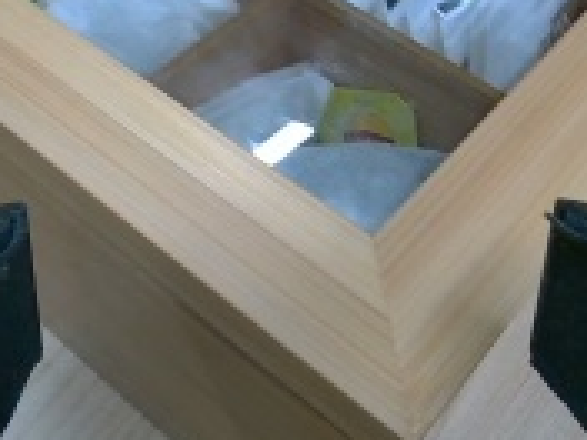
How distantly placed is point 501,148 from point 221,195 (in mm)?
51

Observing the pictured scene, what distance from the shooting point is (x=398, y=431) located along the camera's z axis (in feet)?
0.33

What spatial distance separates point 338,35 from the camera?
0.17m

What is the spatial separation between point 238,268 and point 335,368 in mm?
21

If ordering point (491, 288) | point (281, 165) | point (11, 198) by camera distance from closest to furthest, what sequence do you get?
point (491, 288) → point (11, 198) → point (281, 165)

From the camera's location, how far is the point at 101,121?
12.5 cm

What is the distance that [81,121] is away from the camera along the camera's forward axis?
12.5 cm

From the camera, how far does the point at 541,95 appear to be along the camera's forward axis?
0.464ft

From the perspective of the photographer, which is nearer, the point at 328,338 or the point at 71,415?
the point at 328,338

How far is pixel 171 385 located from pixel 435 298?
0.06 metres

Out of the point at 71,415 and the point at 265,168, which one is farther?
the point at 71,415

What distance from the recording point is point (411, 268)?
116 mm

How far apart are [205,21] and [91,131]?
62 mm

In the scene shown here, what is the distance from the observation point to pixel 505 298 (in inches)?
4.55

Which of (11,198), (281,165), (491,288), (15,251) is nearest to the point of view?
(15,251)

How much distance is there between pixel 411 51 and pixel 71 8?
0.08 meters

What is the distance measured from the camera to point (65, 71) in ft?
0.43

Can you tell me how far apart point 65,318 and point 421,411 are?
0.329ft

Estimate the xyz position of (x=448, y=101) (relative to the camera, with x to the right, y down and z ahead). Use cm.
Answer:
(3.3, -2.5, 16.3)

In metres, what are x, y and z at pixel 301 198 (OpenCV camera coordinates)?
(0.001, -0.003, 0.121)

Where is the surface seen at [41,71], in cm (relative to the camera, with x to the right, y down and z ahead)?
(-4.6, -2.7, 13.0)

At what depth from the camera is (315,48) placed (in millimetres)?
173

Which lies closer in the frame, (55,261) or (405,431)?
(405,431)
